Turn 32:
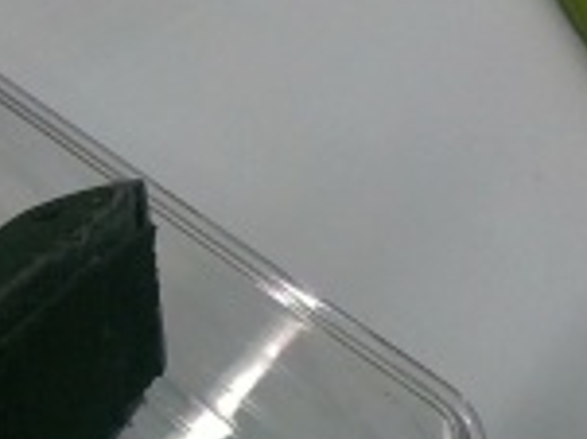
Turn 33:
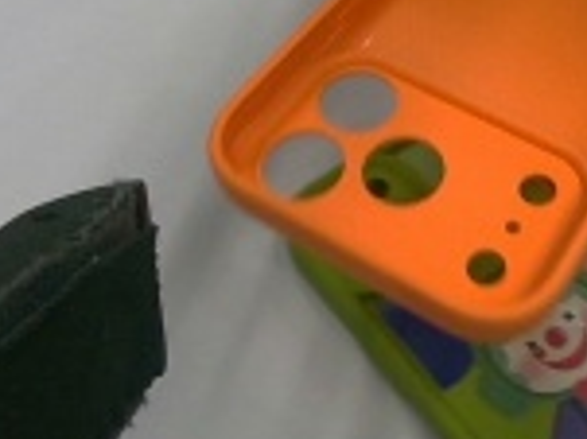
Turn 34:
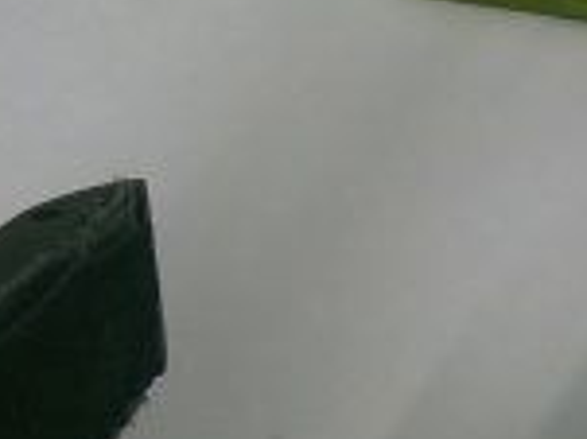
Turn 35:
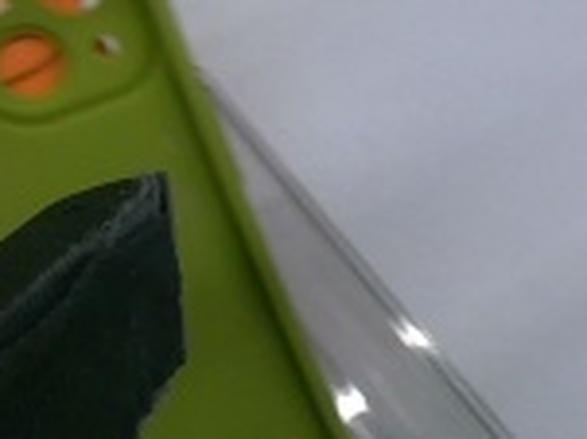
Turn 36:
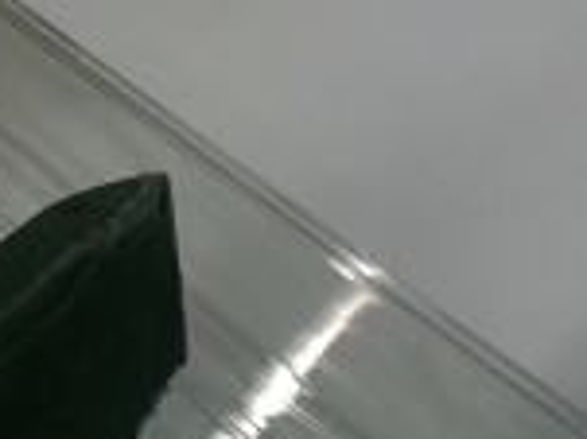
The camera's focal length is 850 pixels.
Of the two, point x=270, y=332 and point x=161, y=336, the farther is point x=270, y=332.
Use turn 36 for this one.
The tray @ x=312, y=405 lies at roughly 0.185 metres from the camera.
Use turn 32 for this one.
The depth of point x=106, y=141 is 0.236 metres.
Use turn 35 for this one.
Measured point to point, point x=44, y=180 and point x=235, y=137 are 0.109 metres apart.
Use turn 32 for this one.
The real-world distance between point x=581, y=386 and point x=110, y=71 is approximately 0.153 metres.
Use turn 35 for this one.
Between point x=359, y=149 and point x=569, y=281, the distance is 0.081 metres.
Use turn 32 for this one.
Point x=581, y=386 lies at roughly 0.188 metres from the camera.
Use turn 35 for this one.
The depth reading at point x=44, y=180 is 0.184 metres.
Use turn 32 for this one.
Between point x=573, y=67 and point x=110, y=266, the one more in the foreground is point x=110, y=266.
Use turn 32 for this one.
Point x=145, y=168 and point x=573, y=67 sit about 0.126 metres from each other.
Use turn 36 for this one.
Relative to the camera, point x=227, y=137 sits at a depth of 0.226 metres.
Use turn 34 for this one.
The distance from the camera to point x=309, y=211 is 0.168 metres.
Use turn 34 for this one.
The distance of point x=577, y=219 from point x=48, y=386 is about 0.113 metres.
